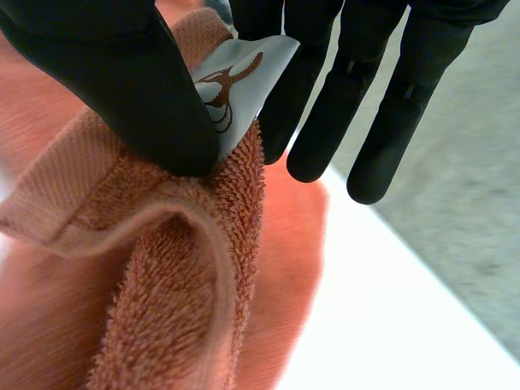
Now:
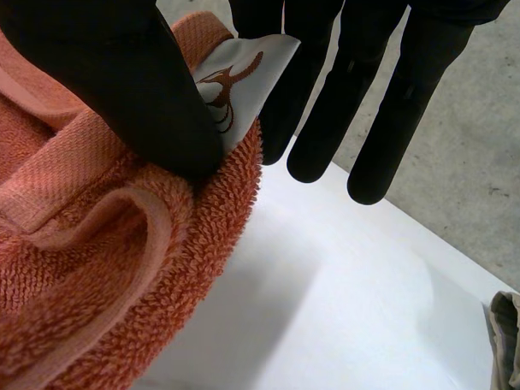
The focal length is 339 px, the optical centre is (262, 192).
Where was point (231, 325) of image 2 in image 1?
out of view
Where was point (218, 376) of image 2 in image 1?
out of view
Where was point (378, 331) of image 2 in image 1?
out of view
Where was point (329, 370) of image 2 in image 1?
out of view
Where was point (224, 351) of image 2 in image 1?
out of view
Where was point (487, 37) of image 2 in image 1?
out of view
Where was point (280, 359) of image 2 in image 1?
out of view
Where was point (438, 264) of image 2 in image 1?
out of view
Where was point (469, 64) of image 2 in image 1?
out of view
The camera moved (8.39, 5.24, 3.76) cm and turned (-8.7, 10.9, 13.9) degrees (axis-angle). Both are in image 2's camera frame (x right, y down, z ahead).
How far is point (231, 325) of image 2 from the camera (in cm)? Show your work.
Same point in image 1: out of view, so can't triangulate
Depth ≈ 17.5 cm
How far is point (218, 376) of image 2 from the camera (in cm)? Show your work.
Same point in image 1: out of view, so can't triangulate
Depth ≈ 14.8 cm
